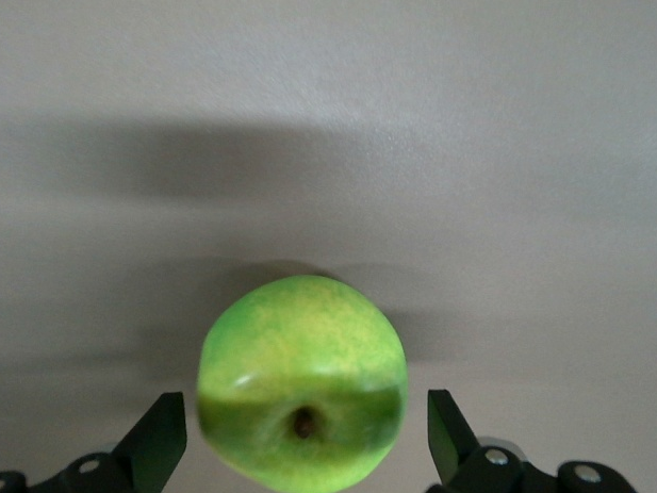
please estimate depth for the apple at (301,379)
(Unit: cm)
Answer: 13.5 centimetres.
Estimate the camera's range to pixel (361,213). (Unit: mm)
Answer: 189 millimetres.
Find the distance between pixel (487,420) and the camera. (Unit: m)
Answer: 0.223 metres.
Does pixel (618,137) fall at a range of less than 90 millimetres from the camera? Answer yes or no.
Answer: No.
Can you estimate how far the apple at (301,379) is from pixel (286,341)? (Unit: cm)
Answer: 1.3 centimetres.
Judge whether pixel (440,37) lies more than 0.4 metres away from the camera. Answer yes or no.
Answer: No.
